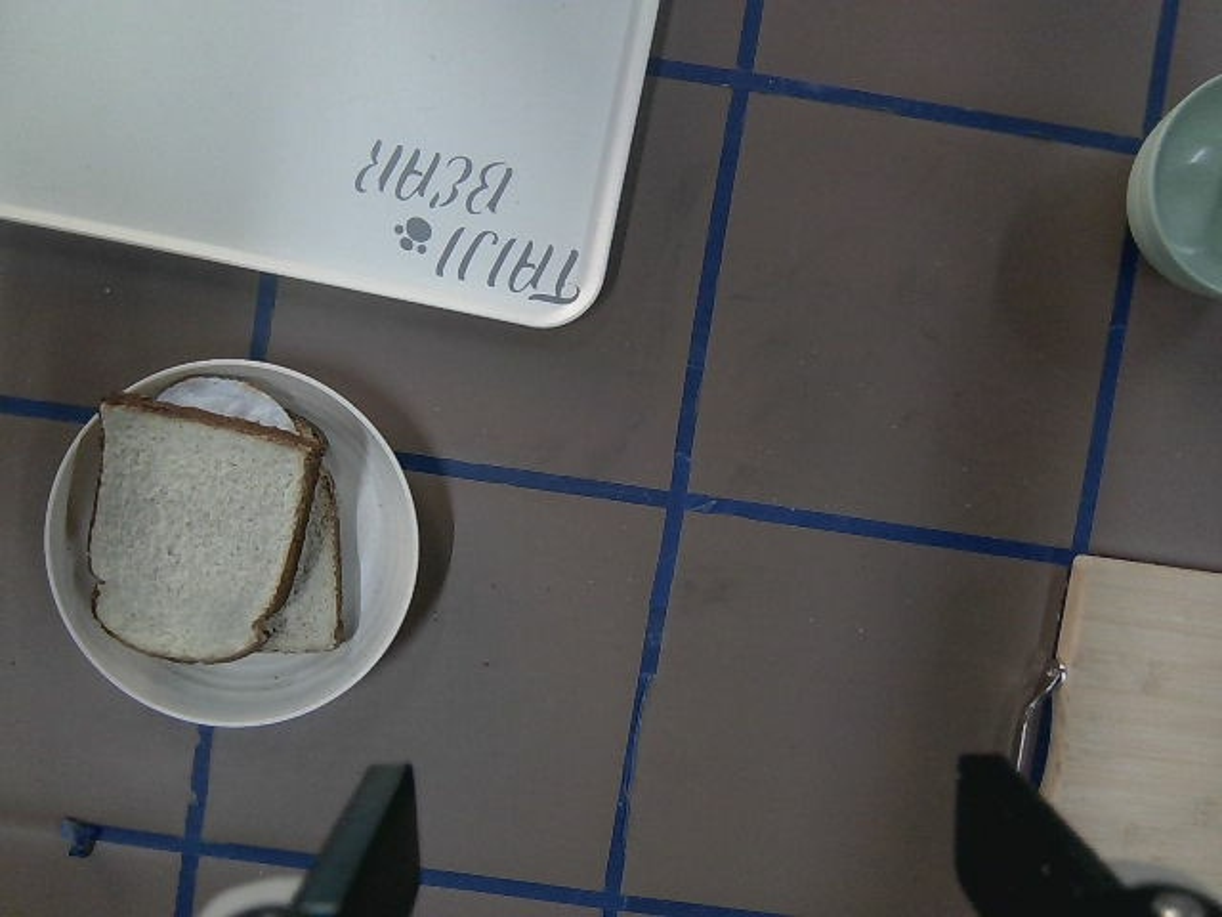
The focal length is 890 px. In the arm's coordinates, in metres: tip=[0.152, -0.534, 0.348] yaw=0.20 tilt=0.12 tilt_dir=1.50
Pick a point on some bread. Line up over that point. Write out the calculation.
Bread: at (205, 495)
Where the gripper would land: (620, 562)
Gap right in the image ≈ -0.215 m
Gap up in the image ≈ 0.046 m
Image right, in the arm's axes = (cos(yaw), sin(yaw)) = (cos(0.20), sin(0.20)) = (0.980, 0.199)
Image up, in the arm's axes = (-sin(yaw), cos(yaw)) = (-0.199, 0.980)
Move = gap right · image right + gap up · image up = -0.215 · (0.980, 0.199) + 0.046 · (-0.199, 0.980) = (-0.220, 0.002) m
Goal = tip + move = (0.152, -0.534) + (-0.220, 0.002) = (-0.068, -0.532) m
Length of the move = √((-0.220)² + 0.002²) = 0.220 m
Lined up before moving (within 0.02 m)? 0.220 ≥ 0.02, so no
